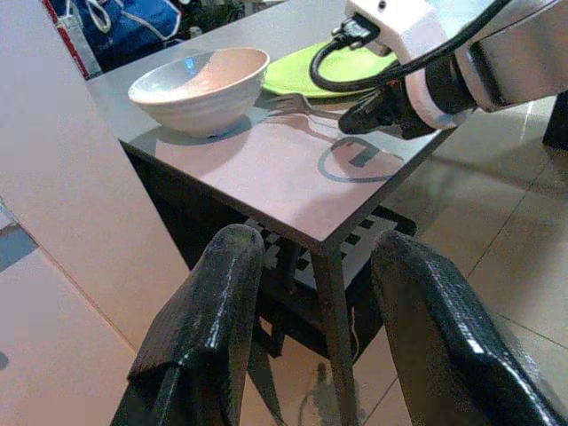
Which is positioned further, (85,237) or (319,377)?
(319,377)

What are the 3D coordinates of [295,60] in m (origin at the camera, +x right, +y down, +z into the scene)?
(0.009, -0.224, 0.529)

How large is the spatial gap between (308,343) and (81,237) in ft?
2.324

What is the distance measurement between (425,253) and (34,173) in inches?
10.64

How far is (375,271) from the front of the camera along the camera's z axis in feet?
0.335

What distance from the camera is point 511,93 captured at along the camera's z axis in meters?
0.207

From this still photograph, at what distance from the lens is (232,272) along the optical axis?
72 mm

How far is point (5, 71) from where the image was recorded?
0.216m

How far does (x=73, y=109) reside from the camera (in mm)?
249

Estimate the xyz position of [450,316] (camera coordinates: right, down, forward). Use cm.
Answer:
(2.8, 1.8, 6.2)

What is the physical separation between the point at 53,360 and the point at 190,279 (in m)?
0.345

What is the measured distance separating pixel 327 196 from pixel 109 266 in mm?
204

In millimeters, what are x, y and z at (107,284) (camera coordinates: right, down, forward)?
(-167, 65, 329)

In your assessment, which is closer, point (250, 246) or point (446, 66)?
point (250, 246)

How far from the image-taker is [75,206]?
0.278 meters

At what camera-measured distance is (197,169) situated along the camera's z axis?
35.5cm

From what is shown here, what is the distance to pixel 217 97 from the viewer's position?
1.138 ft

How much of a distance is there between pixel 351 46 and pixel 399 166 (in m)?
0.108

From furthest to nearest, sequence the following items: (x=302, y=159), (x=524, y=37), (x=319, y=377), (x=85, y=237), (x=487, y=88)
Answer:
(x=319, y=377) → (x=302, y=159) → (x=85, y=237) → (x=487, y=88) → (x=524, y=37)

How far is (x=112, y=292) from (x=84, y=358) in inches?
3.05

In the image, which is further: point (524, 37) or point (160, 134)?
point (160, 134)

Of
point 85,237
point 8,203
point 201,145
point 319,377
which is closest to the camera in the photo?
point 8,203

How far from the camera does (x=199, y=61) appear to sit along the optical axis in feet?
1.473
